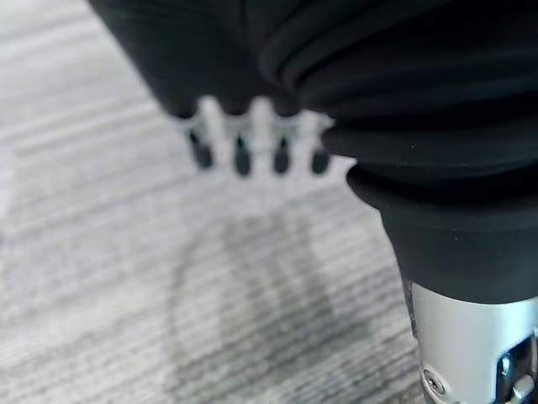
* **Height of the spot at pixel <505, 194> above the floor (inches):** 6.0
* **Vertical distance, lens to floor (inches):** 7.9
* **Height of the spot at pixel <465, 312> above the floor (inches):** 4.7
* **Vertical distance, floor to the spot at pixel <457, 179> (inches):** 6.0
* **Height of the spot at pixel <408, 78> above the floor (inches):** 6.6
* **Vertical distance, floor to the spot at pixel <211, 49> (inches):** 6.1
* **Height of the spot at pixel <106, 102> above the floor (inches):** 0.0
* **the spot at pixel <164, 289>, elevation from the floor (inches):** 0.0
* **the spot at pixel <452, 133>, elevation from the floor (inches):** 6.4
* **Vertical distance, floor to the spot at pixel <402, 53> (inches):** 6.7
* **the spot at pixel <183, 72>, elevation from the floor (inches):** 5.8
